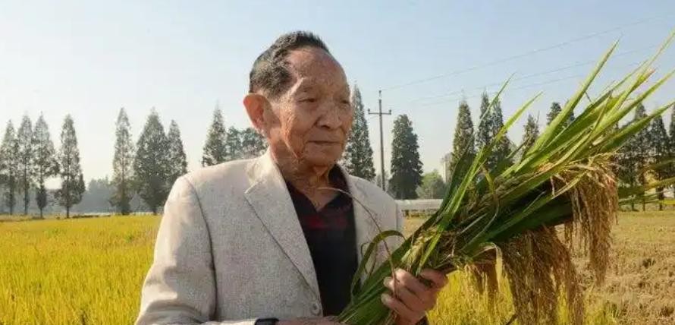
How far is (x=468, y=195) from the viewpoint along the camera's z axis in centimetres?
176

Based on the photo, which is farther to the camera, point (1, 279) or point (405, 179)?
point (405, 179)

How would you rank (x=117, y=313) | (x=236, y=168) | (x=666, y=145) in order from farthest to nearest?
(x=666, y=145)
(x=117, y=313)
(x=236, y=168)

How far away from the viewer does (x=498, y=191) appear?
1.69 m

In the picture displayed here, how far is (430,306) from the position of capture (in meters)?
1.64

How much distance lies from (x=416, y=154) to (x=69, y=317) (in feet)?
172

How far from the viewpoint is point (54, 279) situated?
20.2 feet

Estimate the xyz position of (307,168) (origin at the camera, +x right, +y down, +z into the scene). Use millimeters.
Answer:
(-83, 16, 1915)

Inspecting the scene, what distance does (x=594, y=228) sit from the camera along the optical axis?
61.4 inches

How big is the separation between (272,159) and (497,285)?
28.1 inches

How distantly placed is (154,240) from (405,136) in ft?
139

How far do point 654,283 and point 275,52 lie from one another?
5783 millimetres

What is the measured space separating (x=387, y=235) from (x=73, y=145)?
191 feet

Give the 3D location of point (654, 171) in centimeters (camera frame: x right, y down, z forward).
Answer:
(85, 3, 184)

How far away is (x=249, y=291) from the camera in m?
1.77

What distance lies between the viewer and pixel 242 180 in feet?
6.37

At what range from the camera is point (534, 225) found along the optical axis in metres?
1.67

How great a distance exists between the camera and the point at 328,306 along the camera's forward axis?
6.14ft

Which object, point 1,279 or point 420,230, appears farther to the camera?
point 1,279

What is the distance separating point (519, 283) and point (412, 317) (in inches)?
11.3

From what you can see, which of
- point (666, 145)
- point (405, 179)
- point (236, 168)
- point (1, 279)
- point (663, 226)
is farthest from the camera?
point (405, 179)

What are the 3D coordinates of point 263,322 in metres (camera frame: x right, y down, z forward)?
(-0.18, 0.38, 1.63)
